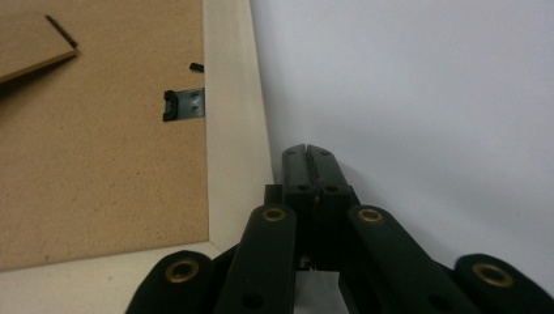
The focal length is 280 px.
closest to cam between the point at (29, 89) and the point at (175, 246)?
=> point at (175, 246)
Which of the point at (136, 130) or the point at (136, 263) is the shorter distance from the camera?
=> point at (136, 263)
does the point at (235, 131) sit further than 8 centimeters away from the lens
True or false?
=> true
What is the true 3D distance from the point at (136, 263) to the point at (533, 147)? (in centimetres)
=> 16.5
Is the point at (92, 161) more distant from the camera than 7.9 centimeters? True or false?
=> true
Give me the depth of the point at (533, 147). (in centimetres)
=> 11.7
